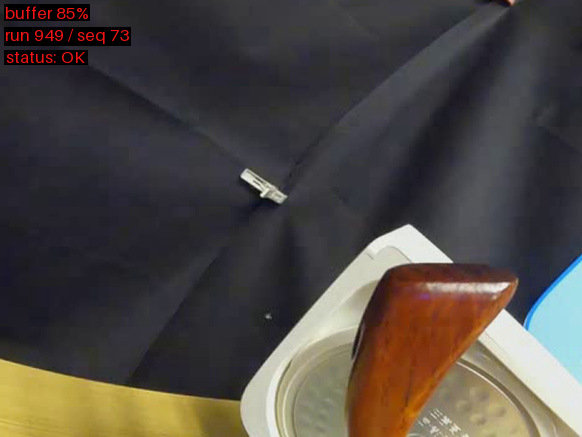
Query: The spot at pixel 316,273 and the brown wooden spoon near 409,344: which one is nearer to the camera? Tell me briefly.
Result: The brown wooden spoon near 409,344 is in front.
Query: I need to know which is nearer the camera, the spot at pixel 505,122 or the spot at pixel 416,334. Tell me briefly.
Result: The spot at pixel 416,334 is nearer.
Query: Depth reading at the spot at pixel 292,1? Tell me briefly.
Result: I'd estimate 813 mm.
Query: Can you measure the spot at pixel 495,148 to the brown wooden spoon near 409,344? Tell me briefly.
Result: Around 670 mm.
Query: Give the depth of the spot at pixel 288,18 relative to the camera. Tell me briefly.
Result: Estimated at 829 mm.
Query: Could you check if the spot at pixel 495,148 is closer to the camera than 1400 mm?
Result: Yes.
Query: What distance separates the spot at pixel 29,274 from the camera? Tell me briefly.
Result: It's 705 mm away.
